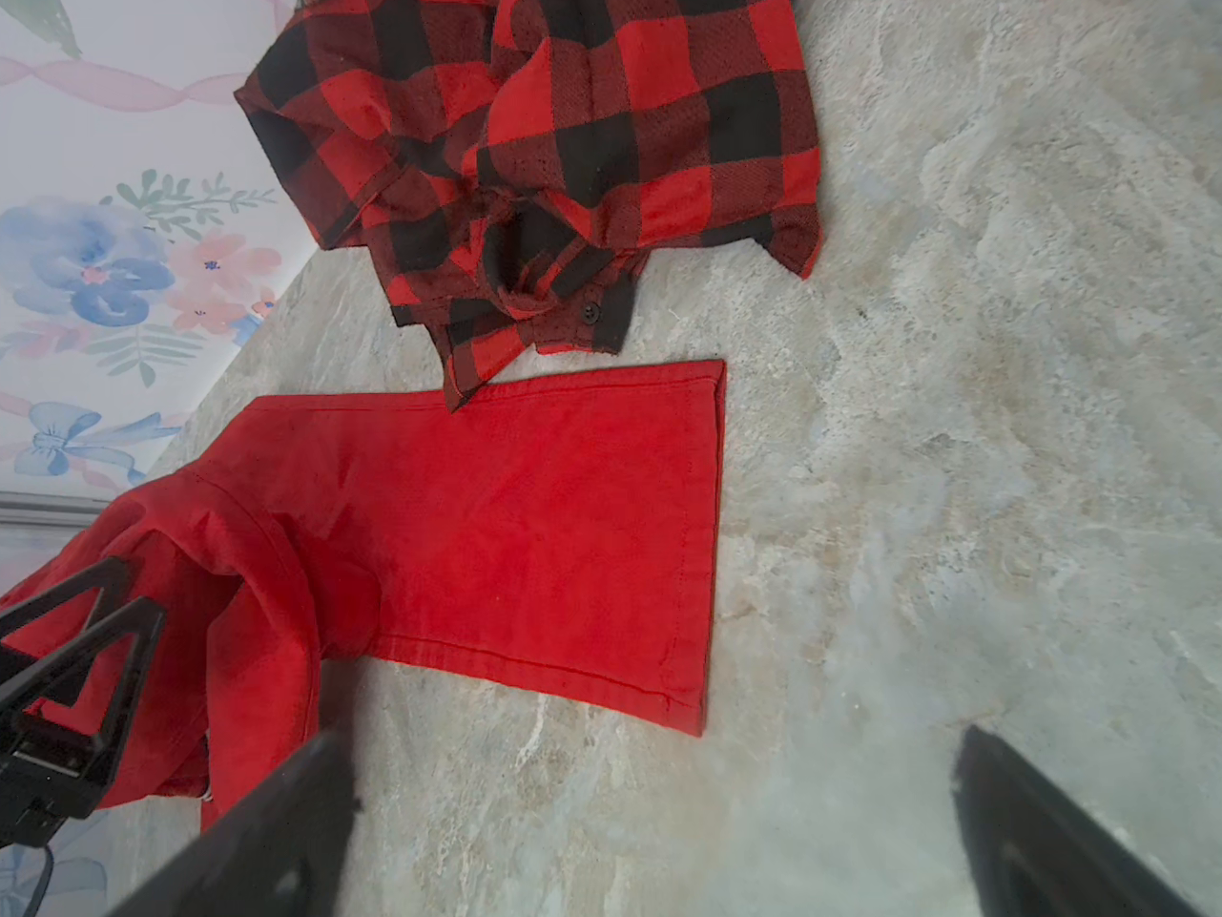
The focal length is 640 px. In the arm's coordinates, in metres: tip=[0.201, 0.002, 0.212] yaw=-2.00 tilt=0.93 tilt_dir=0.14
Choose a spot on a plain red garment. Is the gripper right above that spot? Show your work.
Plain red garment: at (496, 540)
Where the gripper would land: (954, 658)
Offset right in the picture ≈ -0.271 m
Offset up in the picture ≈ 0.056 m
Picture right, in the arm's axes = (cos(yaw), sin(yaw)) = (cos(-2.00), sin(-2.00)) = (-0.416, -0.909)
Picture up, in the arm's axes = (-sin(yaw), cos(yaw)) = (0.909, -0.416)
Move = offset right × picture right + offset up × picture up = -0.271 × (-0.416, -0.909) + 0.056 × (0.909, -0.416) = (0.164, 0.223) m
Goal = tip + move = (0.201, 0.002) + (0.164, 0.223) = (0.365, 0.225) m
Length of the move = √(0.164² + 0.223²) = 0.277 m
Lined up (within 0.02 m)? 0.277 ≥ 0.02, so no
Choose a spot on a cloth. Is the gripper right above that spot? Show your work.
Cloth: at (528, 103)
Where the gripper would land: (954, 658)
Offset right in the picture ≈ -0.140 m
Offset up in the picture ≈ 0.237 m
Picture right, in the arm's axes = (cos(yaw), sin(yaw)) = (cos(-2.00), sin(-2.00)) = (-0.416, -0.909)
Picture up, in the arm's axes = (-sin(yaw), cos(yaw)) = (0.909, -0.416)
Move = offset right × picture right + offset up × picture up = -0.140 × (-0.416, -0.909) + 0.237 × (0.909, -0.416) = (0.274, 0.029) m
Goal = tip + move = (0.201, 0.002) + (0.274, 0.029) = (0.475, 0.031) m
Length of the move = √(0.274² + 0.029²) = 0.276 m
Lined up (within 0.02 m)? 0.276 ≥ 0.02, so no
